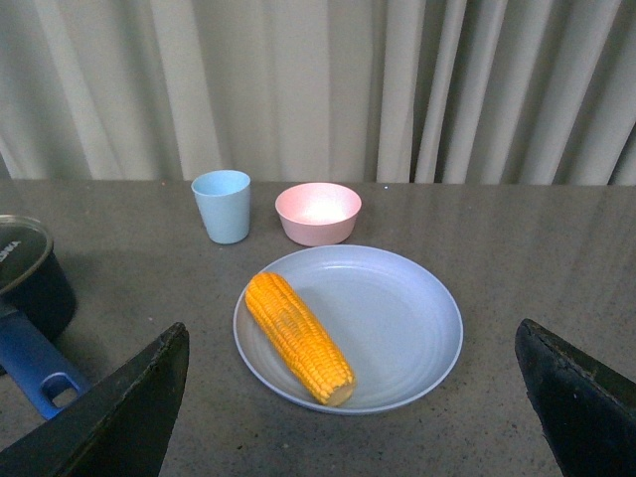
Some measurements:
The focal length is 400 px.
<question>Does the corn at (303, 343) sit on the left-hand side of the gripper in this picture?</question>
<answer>yes</answer>
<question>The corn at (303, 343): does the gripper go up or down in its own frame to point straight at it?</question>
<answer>In the gripper frame, pointing straight at the corn at (303, 343) requires the gripper to move down.</answer>
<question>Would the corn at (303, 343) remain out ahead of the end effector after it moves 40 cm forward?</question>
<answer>no</answer>
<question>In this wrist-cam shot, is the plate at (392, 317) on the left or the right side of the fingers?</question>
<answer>Hmm, right.</answer>
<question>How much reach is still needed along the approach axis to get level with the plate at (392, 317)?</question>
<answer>About 25.2 cm along the axis.</answer>
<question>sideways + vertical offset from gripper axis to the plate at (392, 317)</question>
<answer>Shift 7.0 cm to the right and 21.2 cm down.</answer>
